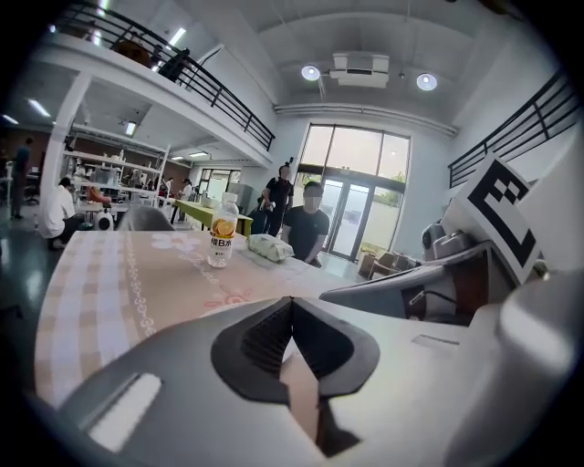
Checking: how far is the spot at 247,278 from my camera right now in centimetres? Leave out the unit.

32

The spot at 245,109 to the spot at 234,111, how far in centimetres? Leave out the unit.

43

What distance separates the spot at 245,109 from the camera in centimetres? Leave out the unit.

304

camera to the spot at 234,111 distance pls
(Unit: centimetres) Leave out the unit.

280

